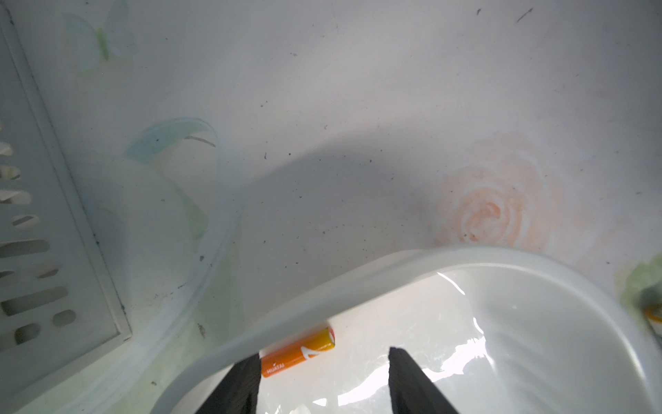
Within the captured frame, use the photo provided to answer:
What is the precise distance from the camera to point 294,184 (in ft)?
0.420

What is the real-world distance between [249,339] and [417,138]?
115 mm

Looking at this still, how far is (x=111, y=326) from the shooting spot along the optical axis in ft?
0.446

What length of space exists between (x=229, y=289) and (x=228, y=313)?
1.4cm

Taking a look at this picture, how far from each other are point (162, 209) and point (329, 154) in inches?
3.98

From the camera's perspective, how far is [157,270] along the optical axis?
0.452ft

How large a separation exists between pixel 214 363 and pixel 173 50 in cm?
15.0

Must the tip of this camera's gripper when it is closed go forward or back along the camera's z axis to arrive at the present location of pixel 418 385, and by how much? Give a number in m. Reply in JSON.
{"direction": "back", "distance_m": 0.025}

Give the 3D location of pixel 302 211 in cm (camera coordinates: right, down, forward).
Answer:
(-1.2, -0.4, 12.9)

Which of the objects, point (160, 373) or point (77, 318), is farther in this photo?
point (160, 373)

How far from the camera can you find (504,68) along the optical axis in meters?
0.117

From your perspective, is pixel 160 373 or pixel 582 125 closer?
pixel 582 125

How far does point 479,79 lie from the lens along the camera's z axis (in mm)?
118

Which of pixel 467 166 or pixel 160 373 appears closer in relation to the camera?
pixel 467 166

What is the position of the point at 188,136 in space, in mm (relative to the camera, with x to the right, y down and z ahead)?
(-77, -44, 131)

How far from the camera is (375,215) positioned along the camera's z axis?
12.5 centimetres

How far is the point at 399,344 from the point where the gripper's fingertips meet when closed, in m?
0.054

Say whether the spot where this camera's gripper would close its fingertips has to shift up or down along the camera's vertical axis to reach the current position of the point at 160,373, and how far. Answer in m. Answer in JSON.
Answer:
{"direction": "down", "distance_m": 0.039}

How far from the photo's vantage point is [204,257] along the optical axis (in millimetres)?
135

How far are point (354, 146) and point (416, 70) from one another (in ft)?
0.157

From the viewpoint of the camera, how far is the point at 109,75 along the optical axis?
0.433ft

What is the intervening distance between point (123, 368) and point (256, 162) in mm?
148

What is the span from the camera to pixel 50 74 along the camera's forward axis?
0.440 ft

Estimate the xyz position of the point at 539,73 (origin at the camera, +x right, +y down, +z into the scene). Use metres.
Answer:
(0.108, -0.069, 0.116)

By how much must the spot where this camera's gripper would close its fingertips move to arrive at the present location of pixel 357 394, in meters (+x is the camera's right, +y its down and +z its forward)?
(0.018, 0.042, 0.036)
